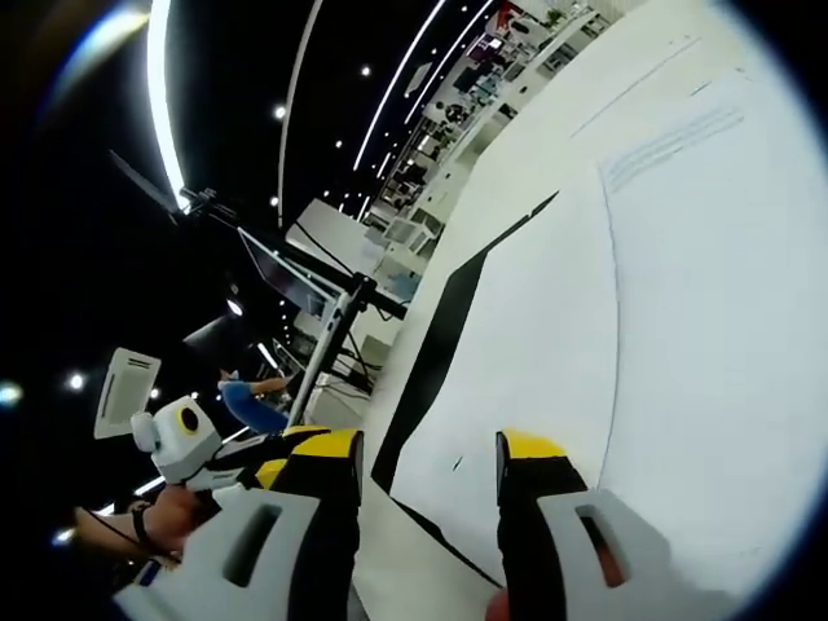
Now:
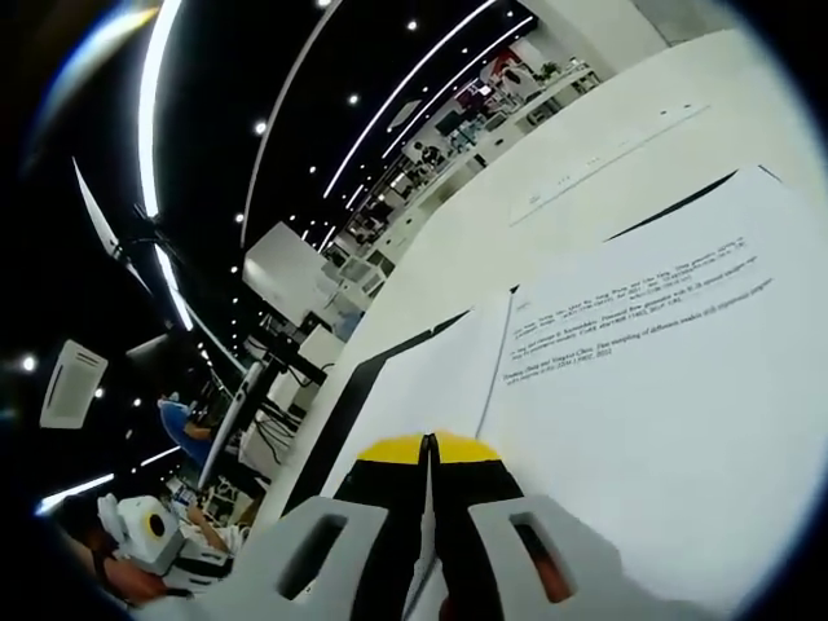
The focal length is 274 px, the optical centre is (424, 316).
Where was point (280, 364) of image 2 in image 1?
[359, 303]
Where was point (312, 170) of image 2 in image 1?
[338, 144]
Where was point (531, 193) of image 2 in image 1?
[579, 114]
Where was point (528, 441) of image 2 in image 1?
[647, 220]
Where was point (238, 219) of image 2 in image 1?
[273, 202]
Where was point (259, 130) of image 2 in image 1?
[279, 114]
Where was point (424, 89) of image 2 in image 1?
[433, 51]
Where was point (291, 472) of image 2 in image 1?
[390, 395]
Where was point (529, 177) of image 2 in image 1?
[573, 104]
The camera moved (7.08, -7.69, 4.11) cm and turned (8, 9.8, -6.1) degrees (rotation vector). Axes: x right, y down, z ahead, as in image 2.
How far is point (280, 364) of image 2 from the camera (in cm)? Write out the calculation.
Same point in image 1: (359, 303)
Lens distortion: too large to triangulate
Depth ≈ 50.1 cm
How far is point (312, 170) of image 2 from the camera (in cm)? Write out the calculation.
Same point in image 1: (338, 144)
Lens distortion: too large to triangulate
Depth ≈ 405.8 cm
